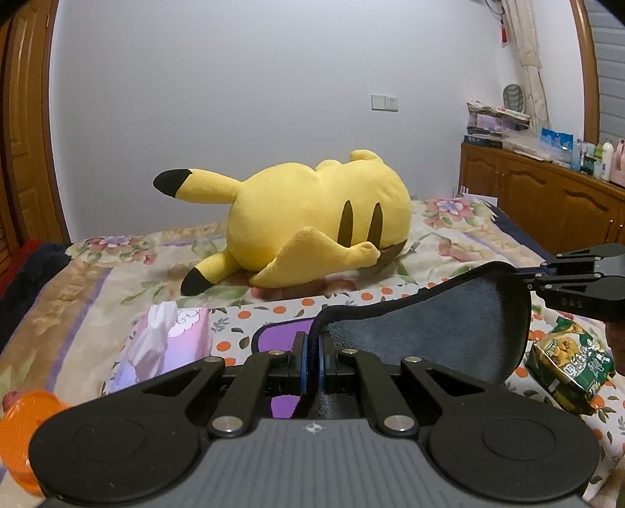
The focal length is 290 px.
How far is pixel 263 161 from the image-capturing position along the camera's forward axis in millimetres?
1470

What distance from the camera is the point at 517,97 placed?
1380 millimetres

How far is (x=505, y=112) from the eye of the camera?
1.283 metres

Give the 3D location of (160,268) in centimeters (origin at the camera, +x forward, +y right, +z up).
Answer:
(62.3, -36.8, 0.5)

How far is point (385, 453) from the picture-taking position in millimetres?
50

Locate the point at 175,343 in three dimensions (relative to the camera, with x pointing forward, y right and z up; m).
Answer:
(0.296, -0.158, -0.083)

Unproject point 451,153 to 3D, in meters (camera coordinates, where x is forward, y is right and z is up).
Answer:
(1.675, 0.904, 0.776)

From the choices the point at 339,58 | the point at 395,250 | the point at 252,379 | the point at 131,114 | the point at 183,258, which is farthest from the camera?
the point at 339,58

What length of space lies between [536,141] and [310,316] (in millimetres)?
1641

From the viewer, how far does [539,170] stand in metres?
1.085

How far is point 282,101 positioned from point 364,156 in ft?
3.308

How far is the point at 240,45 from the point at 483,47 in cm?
163.7

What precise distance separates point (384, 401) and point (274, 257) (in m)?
0.457

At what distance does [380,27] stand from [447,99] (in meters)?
0.632

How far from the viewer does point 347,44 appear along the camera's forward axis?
1.250 m

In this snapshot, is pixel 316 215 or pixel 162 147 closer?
pixel 316 215

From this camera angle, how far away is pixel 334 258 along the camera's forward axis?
1.602 ft

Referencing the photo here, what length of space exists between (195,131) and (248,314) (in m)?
1.275

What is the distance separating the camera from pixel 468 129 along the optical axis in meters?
1.590

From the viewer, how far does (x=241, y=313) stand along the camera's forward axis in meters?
0.452

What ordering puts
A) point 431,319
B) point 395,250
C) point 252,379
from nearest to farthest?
point 252,379 → point 431,319 → point 395,250

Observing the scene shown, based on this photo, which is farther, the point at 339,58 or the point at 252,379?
the point at 339,58

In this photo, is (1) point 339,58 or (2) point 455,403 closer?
(2) point 455,403
